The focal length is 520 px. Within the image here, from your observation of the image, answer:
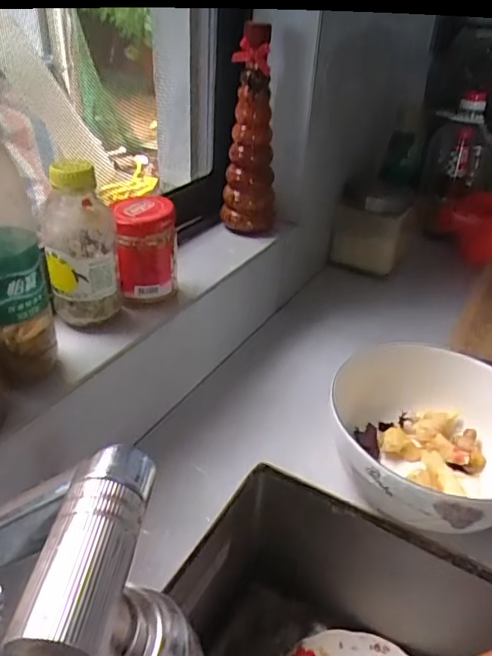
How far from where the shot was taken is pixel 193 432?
566 millimetres

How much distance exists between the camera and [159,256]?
51.2 cm

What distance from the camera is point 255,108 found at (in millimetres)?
600

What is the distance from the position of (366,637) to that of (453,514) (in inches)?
9.31

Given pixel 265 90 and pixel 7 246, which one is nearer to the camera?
pixel 7 246

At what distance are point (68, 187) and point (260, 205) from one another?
297 mm

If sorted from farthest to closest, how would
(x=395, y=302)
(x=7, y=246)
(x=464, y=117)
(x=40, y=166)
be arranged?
1. (x=40, y=166)
2. (x=464, y=117)
3. (x=395, y=302)
4. (x=7, y=246)

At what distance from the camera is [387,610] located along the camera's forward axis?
0.54 m

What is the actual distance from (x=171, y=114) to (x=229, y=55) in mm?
168

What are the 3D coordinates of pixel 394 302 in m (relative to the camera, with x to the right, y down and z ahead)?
(0.278, -0.048, 0.970)

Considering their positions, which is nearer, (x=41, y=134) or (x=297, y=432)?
(x=297, y=432)

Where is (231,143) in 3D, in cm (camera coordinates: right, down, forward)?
(-1.8, -23.1, 64.9)

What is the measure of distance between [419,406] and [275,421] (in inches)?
6.53

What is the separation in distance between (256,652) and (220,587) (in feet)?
0.24

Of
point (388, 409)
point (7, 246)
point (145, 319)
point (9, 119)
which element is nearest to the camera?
point (7, 246)

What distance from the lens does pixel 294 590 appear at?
22.47 inches

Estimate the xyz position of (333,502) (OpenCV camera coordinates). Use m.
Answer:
(0.087, 0.173, 0.514)

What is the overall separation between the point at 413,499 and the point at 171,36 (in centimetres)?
62.1

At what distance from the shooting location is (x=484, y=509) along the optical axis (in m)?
0.41

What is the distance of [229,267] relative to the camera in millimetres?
782

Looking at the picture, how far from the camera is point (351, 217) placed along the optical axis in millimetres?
855

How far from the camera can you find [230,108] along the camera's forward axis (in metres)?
0.62

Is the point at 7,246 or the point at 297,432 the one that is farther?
the point at 297,432
